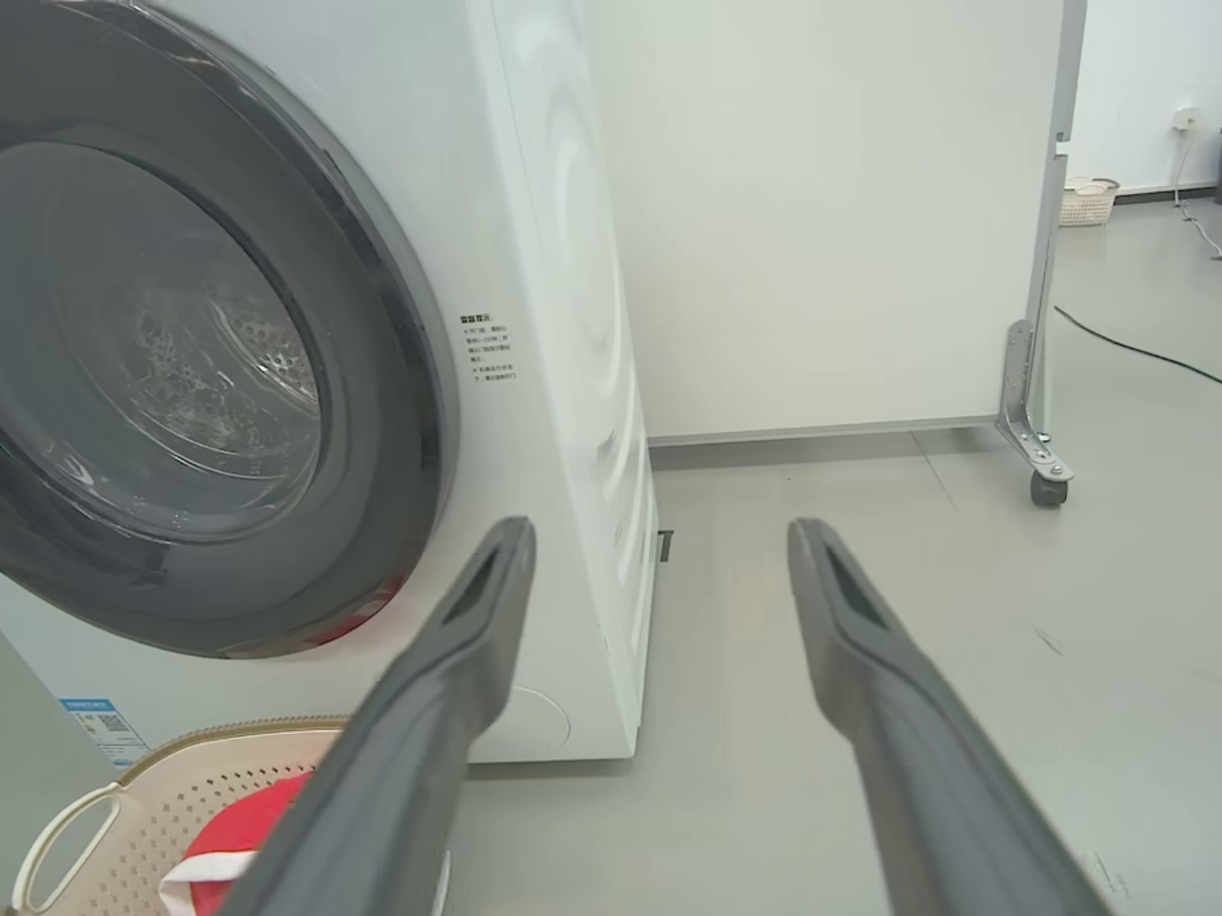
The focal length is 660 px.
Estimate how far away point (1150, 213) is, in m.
2.20
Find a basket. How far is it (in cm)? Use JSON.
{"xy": [1088, 201], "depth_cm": 216.6}
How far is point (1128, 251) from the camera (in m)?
1.87
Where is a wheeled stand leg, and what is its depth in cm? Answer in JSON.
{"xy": [1028, 440], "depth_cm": 95.9}
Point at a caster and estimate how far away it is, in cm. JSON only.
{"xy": [1045, 489], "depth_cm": 89.1}
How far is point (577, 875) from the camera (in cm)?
54.7
